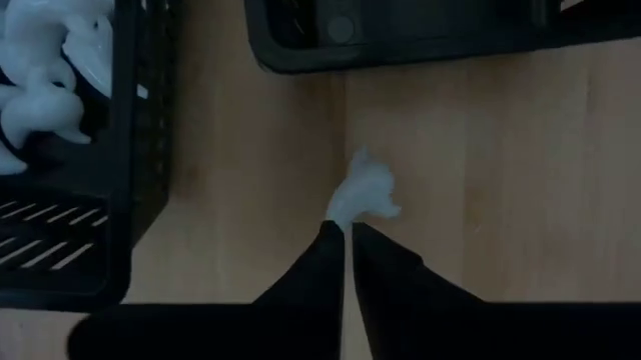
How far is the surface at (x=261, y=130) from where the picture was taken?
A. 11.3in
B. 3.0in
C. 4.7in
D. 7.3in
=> C
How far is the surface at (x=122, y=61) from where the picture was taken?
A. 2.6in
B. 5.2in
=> A
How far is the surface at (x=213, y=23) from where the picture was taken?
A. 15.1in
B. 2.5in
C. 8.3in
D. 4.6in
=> D
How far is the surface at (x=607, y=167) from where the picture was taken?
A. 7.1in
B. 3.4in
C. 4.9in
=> C
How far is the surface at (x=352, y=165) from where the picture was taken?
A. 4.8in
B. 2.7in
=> A
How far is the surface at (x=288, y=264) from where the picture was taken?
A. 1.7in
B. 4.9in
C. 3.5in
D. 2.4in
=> B
